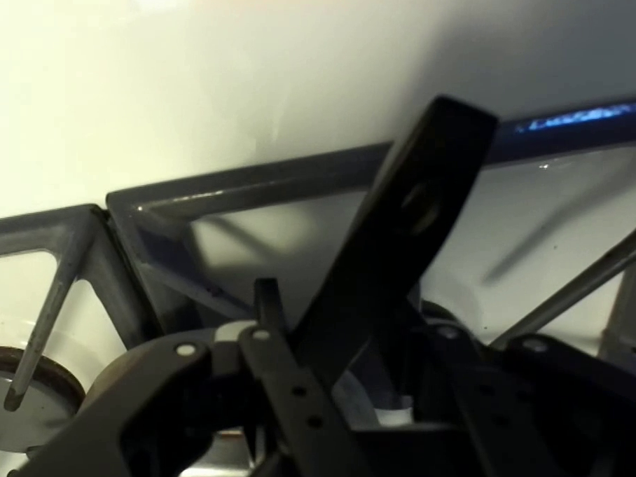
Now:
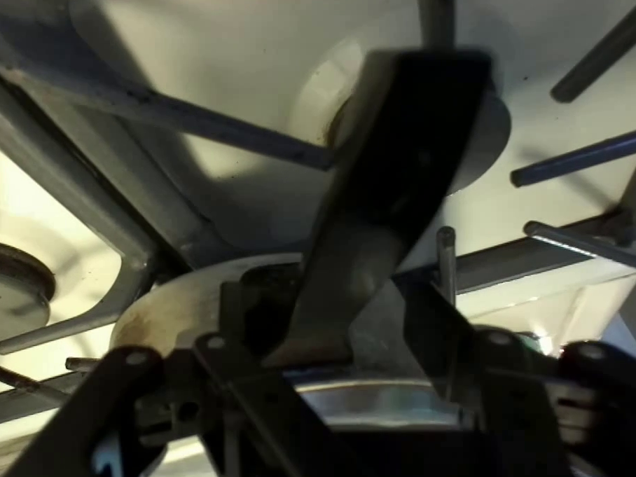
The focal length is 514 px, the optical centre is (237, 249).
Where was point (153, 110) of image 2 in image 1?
[220, 302]
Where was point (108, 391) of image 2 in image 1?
on the gripper
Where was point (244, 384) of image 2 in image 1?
on the gripper
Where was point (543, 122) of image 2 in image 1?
hidden
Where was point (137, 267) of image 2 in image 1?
hidden
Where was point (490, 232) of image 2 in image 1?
hidden
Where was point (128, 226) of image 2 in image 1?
hidden
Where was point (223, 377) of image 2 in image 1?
on the gripper
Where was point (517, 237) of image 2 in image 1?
hidden
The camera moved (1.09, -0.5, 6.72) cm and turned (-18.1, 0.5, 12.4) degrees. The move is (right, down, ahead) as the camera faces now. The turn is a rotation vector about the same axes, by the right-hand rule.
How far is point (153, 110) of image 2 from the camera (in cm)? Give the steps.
Same point in image 1: (220, 302)
Lens distortion: small
Corrected for the turn = (220, 302) rotated by (18.1, -0.5, -12.4) degrees = (209, 142)
Disparity in x = 209 - 153 = 56 px
Pixels from centre = 209 - 237 = -28 px
Depth = (focal length * move right - pixels from centre * move ahead) / disparity = (514 * 1.09 - (-28) * 6.72) / 56 = (560.26 - (-188.16)) / 56 = 748.42 / 56 = 13.4 cm
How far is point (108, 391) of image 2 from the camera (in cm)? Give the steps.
Same point in image 1: it moves with the camera, so can't triangulate
Estimated depth ≈ 10.4 cm
